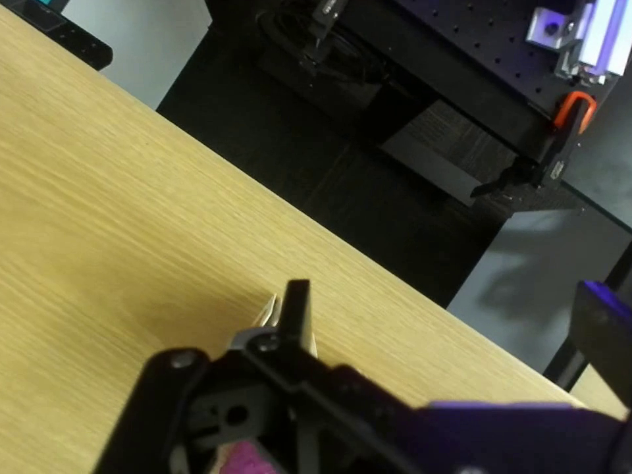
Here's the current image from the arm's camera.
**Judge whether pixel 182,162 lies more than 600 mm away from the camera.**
No

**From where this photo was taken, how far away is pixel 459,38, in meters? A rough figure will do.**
0.47 m

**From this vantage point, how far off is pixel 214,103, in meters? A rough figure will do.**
1.23 m

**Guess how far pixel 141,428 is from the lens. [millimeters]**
90 mm

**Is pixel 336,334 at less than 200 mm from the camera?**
No

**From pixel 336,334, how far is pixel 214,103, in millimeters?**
940 mm

